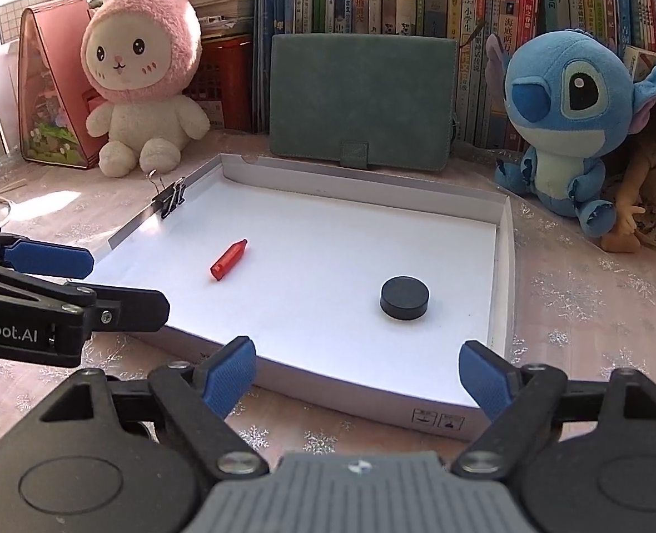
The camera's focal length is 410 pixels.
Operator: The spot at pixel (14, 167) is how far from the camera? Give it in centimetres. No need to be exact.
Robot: 52 centimetres, roughly.
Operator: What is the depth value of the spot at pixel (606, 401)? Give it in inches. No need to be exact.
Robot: That's 3 inches.
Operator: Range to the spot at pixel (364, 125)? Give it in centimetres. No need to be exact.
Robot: Its depth is about 44 centimetres.
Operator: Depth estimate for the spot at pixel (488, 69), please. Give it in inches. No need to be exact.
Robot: Approximately 16 inches.
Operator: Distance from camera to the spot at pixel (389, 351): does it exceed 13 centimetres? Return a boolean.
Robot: True
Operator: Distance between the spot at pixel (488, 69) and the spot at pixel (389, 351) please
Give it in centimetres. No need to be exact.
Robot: approx 35 centimetres
